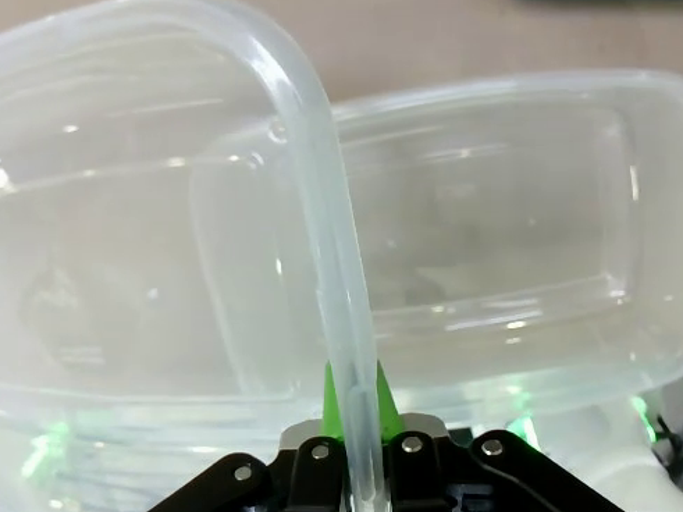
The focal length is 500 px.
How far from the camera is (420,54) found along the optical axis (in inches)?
13.59

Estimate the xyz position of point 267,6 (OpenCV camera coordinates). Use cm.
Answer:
(-5.5, -18.6, 34.3)

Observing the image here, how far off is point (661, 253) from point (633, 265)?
26 mm

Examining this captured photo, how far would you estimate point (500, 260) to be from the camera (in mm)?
382

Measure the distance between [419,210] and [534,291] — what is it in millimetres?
115

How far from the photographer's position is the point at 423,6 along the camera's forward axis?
334 millimetres

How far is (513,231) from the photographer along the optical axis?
37.5cm

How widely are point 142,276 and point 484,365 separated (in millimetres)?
293

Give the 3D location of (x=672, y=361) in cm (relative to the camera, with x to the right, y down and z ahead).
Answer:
(23.0, 7.1, 29.4)

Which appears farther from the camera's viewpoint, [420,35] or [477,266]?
[477,266]

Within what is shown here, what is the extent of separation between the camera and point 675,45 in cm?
31.8

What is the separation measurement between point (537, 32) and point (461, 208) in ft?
0.48

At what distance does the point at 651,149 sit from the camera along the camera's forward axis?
33.9 cm

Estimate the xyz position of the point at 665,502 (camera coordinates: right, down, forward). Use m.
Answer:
(0.281, 0.211, 0.336)

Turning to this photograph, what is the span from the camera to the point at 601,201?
361mm

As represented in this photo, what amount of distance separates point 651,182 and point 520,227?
120mm

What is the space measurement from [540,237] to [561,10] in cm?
17.8

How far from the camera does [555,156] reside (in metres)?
0.35

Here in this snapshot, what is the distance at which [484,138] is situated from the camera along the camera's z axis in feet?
1.17

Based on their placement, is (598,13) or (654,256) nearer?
(598,13)
